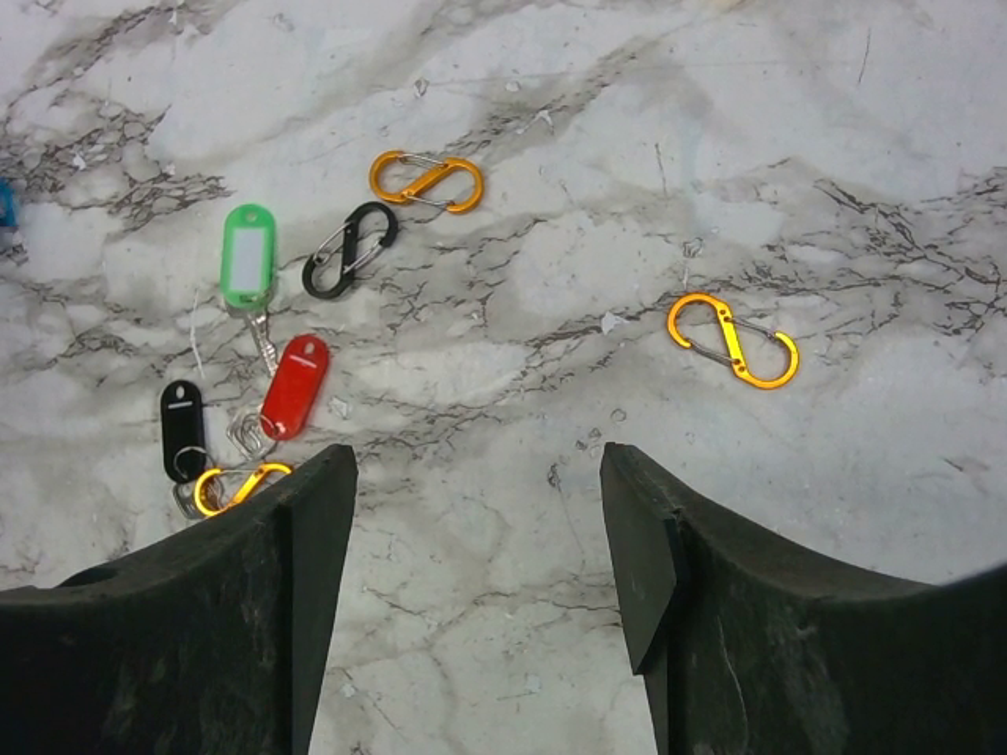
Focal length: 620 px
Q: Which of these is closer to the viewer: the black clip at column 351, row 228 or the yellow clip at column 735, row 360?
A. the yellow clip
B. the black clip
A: A.
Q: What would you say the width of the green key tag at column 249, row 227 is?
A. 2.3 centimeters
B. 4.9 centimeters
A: A.
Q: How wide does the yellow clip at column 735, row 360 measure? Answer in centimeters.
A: 1.8 centimeters
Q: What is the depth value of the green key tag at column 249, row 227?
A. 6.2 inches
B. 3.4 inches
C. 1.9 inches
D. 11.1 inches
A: D.
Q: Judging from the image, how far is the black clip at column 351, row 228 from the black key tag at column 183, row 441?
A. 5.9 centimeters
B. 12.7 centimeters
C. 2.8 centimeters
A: B.
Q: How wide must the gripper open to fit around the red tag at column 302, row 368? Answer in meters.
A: 0.021 meters
